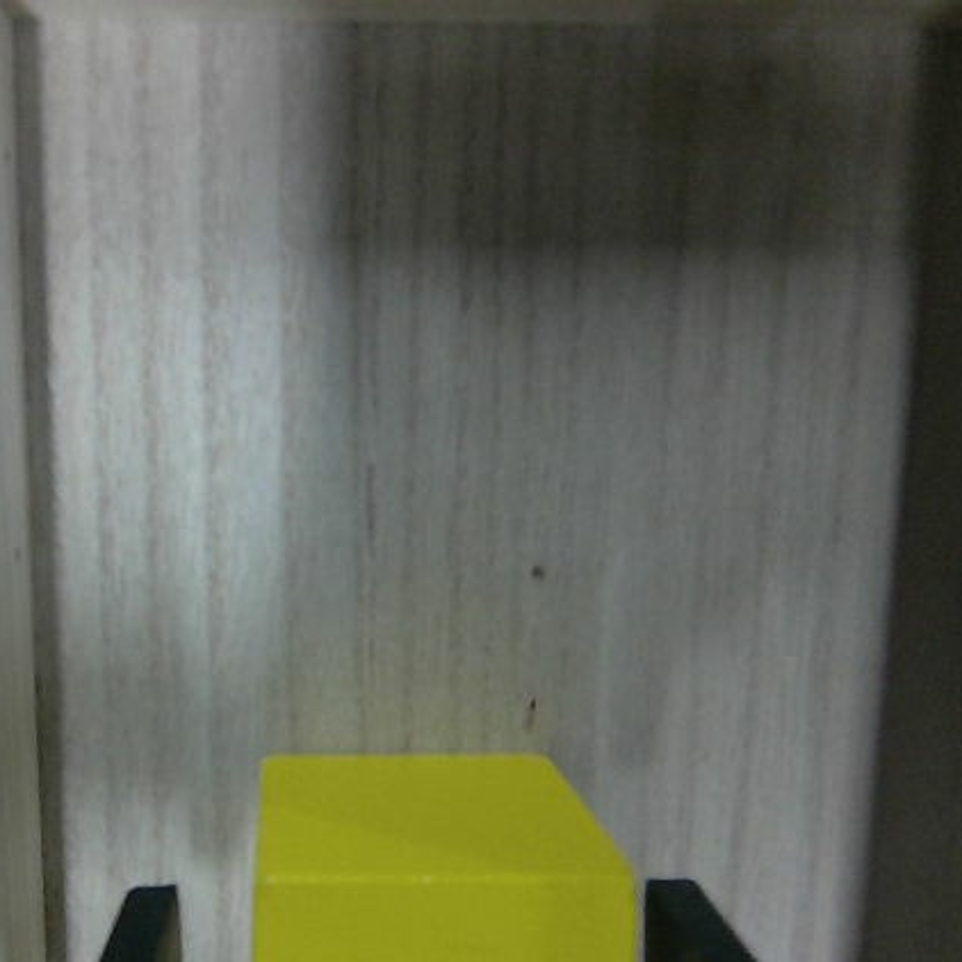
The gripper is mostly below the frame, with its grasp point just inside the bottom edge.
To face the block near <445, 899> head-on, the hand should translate 3 mm to the right and 17 mm up.
